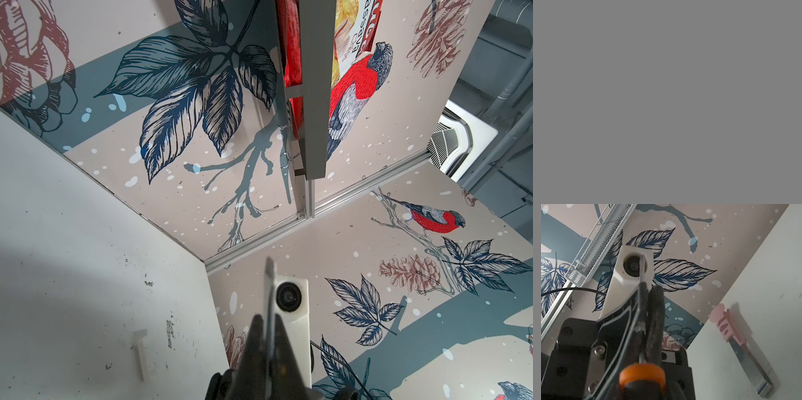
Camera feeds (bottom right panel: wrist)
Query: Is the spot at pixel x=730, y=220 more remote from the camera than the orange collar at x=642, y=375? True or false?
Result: True.
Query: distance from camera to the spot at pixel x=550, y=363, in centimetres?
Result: 15.0
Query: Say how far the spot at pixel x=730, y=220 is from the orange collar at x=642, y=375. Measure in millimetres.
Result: 611
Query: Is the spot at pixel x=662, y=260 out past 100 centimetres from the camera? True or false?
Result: False.
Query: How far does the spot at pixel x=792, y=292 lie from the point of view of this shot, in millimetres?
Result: 392
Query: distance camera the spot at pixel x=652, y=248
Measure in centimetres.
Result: 64.0
